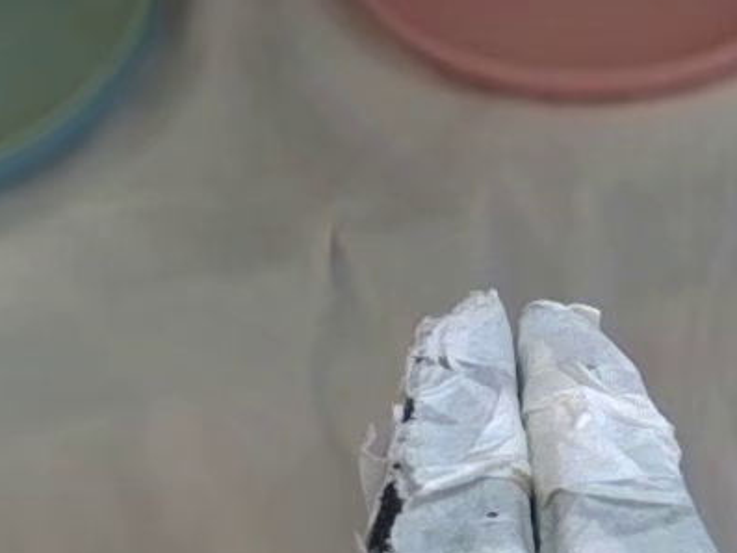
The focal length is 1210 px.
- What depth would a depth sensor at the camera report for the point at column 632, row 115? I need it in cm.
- around 44 cm
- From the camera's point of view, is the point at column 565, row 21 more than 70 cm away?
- no
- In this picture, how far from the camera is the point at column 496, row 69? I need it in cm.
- around 44 cm
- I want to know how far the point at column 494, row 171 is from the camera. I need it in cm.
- around 43 cm
